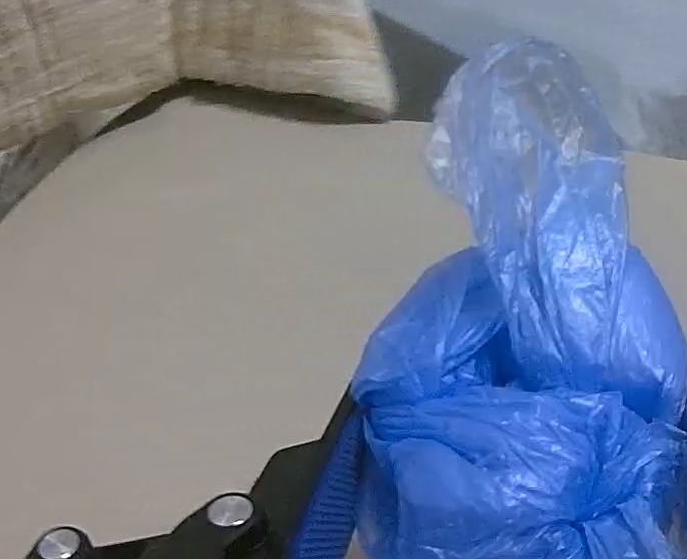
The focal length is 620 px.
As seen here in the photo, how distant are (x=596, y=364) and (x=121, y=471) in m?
0.237

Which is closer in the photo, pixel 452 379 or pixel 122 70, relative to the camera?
pixel 452 379

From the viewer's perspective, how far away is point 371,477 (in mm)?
103

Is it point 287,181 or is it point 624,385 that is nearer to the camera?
point 624,385

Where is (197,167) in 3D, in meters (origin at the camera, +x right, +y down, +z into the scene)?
(-0.109, -0.077, 0.437)

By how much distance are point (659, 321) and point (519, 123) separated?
0.044m

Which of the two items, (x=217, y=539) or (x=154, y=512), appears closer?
(x=217, y=539)

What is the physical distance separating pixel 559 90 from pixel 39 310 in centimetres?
32.8

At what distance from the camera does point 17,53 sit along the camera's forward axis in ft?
1.261

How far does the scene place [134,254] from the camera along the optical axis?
0.373 metres

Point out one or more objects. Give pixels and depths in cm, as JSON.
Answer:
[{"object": "blue bag", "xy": [532, 450], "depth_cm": 8.8}]

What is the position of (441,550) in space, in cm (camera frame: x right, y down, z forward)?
(1.2, 4.0, 8.5)

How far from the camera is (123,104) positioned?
46.6cm

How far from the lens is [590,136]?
106 mm

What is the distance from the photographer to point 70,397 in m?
0.295

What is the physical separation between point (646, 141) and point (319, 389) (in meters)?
0.574

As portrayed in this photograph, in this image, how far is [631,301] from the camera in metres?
0.100

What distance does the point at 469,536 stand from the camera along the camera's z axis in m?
0.083
